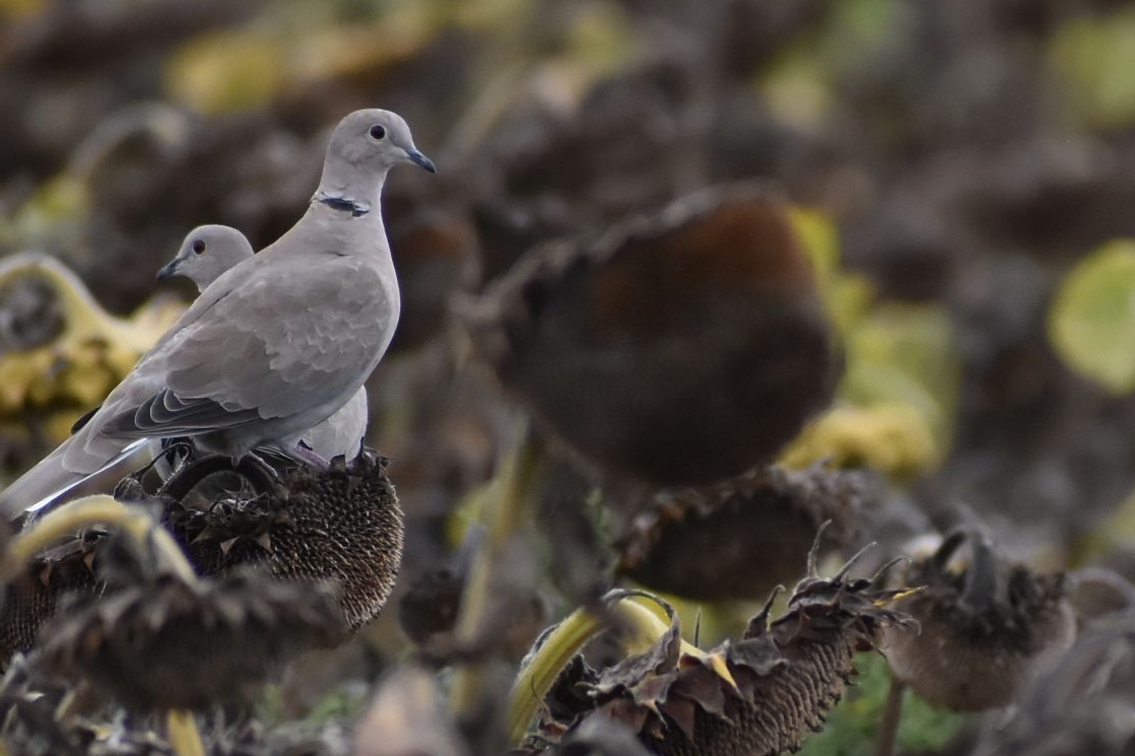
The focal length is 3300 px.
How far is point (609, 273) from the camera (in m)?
1.489
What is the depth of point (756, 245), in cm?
149.0
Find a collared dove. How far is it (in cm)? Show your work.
Pixel: (262, 330)
Edge pixels: (7, 511), (431, 167)
Size in the image = √((431 - 7)² + (511 - 167)²) = 546 px
Actual size ≈ 28.0 cm
Depth = focal length · actual size / size in the image = 3300 · 28.0 / 546 = 169.2 cm
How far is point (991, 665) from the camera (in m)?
1.817
